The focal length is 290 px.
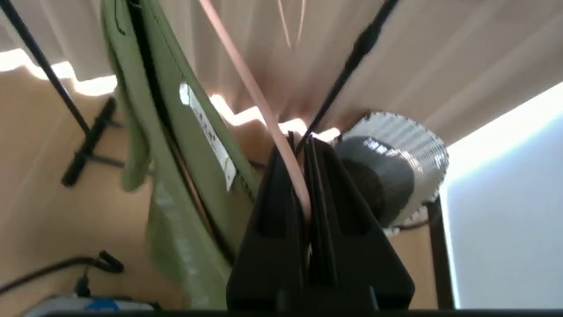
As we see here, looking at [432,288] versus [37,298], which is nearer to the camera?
[37,298]

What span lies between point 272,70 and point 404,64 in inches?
17.02

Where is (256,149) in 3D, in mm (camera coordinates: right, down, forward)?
(-109, -46, 1200)

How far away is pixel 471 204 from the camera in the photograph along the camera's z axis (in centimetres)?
102.8

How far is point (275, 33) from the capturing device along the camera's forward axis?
0.84 meters

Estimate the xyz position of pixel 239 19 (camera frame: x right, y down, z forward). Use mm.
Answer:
(-121, -397, 802)

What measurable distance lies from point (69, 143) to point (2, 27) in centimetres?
39.8

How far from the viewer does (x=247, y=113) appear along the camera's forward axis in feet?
4.02

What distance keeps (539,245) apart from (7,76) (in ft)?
5.85

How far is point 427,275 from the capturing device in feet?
3.63

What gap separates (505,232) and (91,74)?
1518 millimetres

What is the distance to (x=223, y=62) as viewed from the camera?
3.179 feet

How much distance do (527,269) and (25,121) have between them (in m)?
1.65

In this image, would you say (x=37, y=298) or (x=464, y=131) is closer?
(x=37, y=298)

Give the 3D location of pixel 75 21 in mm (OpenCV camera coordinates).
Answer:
(-604, -404, 815)

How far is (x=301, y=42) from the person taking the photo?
0.87m

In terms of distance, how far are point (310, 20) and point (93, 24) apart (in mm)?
641

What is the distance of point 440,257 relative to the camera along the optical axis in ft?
3.66

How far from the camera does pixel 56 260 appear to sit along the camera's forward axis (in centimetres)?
85.0

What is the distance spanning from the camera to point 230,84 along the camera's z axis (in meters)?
1.07
